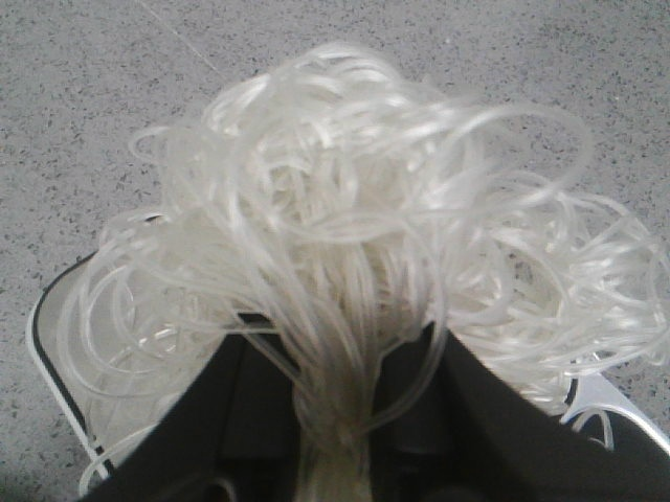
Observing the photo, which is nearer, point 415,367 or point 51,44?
point 415,367

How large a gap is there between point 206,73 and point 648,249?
0.743ft

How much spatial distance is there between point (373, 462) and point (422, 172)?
59 mm

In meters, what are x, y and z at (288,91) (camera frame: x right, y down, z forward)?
(-0.011, -0.032, 0.121)

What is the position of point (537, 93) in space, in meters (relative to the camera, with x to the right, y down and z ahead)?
(0.106, -0.070, 0.271)

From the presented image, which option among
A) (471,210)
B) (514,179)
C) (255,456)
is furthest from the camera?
(514,179)

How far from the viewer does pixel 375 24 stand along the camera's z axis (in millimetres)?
292

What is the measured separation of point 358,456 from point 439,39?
9.89 inches

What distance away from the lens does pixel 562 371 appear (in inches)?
5.98

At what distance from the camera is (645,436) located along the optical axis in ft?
0.542

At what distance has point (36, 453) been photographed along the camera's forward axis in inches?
7.07

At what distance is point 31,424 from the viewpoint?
0.184 metres

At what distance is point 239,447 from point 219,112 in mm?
80

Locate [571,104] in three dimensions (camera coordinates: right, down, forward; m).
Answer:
(0.122, -0.064, 0.268)

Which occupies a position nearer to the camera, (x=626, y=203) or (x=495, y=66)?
(x=626, y=203)

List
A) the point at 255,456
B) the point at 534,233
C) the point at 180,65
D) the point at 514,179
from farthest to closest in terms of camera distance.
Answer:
the point at 180,65 → the point at 514,179 → the point at 534,233 → the point at 255,456

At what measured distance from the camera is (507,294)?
0.125 m

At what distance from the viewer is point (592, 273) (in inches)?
5.90

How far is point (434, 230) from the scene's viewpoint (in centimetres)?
10.8

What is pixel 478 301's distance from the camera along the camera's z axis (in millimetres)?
120

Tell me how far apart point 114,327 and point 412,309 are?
113 millimetres

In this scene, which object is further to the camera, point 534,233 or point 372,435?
point 534,233
